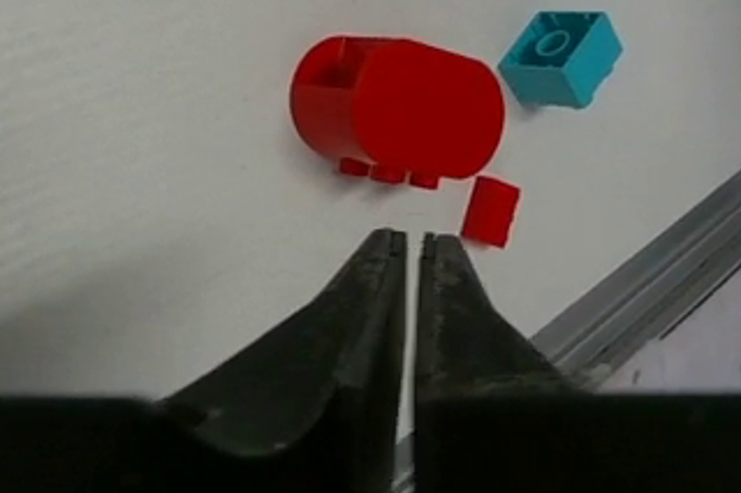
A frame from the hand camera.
What's your best estimate of how long the red round lego at pixel x=399, y=105 is?
around 68 millimeters
Tell me: the red round lego at pixel x=399, y=105 or the teal brick at pixel x=556, y=59, which is nearer the camera?
Should be the red round lego.
How wide is the red round lego at pixel x=399, y=105, for grasping purposes?
roughly 41 millimeters
Teleop here, how wide is the teal brick at pixel x=556, y=59 so I can set the jaws?
My estimate is 42 millimeters.
